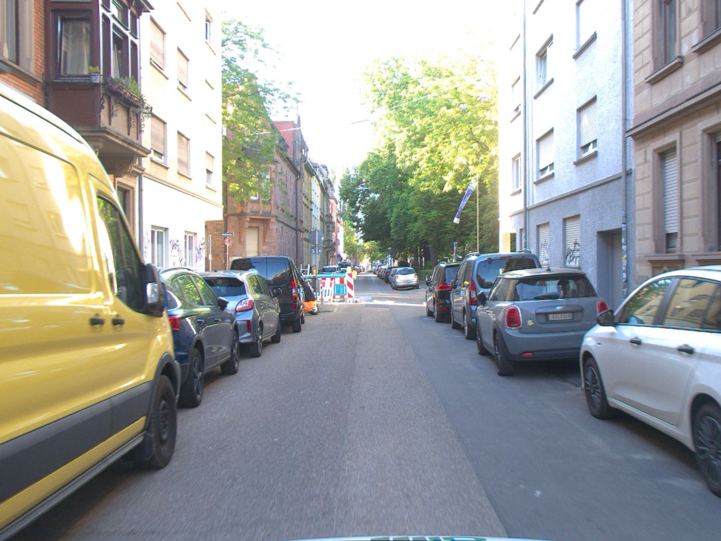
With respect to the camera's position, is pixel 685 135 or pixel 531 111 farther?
pixel 531 111

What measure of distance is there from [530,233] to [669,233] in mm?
11361

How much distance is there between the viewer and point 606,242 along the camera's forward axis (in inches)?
704

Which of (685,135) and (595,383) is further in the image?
(685,135)

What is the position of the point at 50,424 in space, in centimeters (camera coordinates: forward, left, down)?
(372, 155, 74)

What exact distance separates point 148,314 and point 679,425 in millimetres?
4195

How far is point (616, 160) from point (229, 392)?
442 inches

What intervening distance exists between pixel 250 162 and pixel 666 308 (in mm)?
39147

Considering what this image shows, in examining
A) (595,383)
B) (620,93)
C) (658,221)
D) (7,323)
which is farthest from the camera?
(620,93)

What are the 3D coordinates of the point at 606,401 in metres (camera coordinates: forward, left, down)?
(7.47, -2.56, 1.30)

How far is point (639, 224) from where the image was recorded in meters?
15.2

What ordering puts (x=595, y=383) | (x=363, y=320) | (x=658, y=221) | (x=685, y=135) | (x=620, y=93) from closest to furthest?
(x=595, y=383) < (x=685, y=135) < (x=658, y=221) < (x=620, y=93) < (x=363, y=320)

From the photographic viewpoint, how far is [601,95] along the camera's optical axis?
1762cm

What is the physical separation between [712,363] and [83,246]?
4206 millimetres

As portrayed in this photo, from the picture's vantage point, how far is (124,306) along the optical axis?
4940 mm

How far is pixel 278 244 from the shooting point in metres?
52.1

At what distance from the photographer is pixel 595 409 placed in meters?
7.71

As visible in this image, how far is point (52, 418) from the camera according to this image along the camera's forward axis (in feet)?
12.3

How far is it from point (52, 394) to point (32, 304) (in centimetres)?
46

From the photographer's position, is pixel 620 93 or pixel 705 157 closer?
pixel 705 157

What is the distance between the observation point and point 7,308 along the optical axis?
10.7 ft

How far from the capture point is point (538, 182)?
24.2m

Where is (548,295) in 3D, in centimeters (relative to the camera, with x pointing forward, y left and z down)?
(1014, -265, 34)
